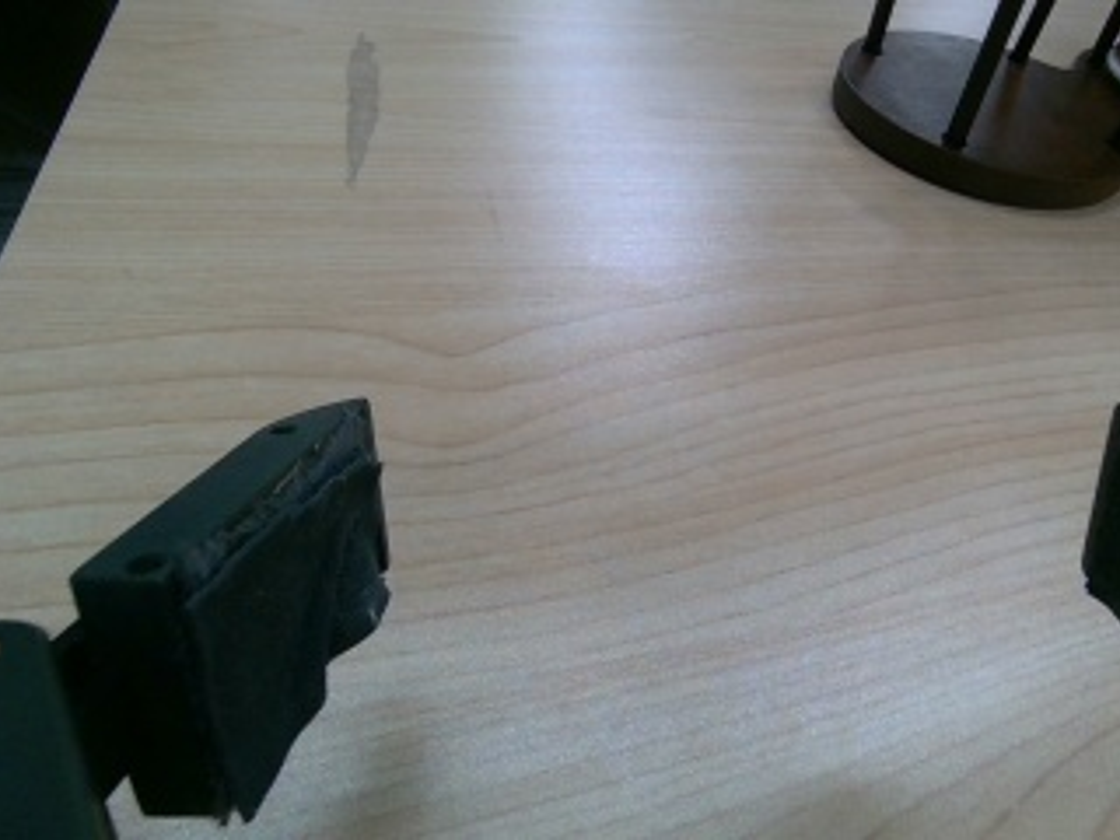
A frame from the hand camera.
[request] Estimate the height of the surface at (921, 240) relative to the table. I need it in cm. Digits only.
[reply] 0.0
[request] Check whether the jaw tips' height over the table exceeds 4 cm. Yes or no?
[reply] no
